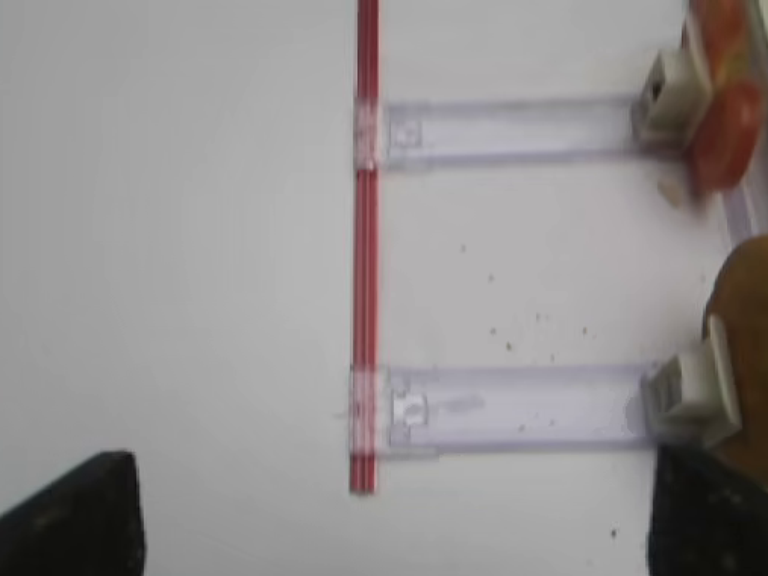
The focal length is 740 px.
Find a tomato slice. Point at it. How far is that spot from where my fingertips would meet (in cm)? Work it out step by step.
Where the fingertips would meet: at (399, 500), depth ≈ 12.1 cm
Tomato slice: at (721, 144), depth ≈ 29.7 cm
Forward = object depth − fingertip depth = 29.7 − 12.1 = 17.6 cm
Right of the fingertips ≈ 12.9 cm
Down from the fingertips ≈ -10.1 cm
Straight-line distance = √(forward² + right² + down²) = √(17.6² + 12.9² + (-10.1)²) = 24.0 cm
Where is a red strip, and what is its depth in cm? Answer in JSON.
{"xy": [365, 205], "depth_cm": 34.6}
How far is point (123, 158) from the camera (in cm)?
36.5
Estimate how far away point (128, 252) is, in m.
0.346
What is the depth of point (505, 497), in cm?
29.6
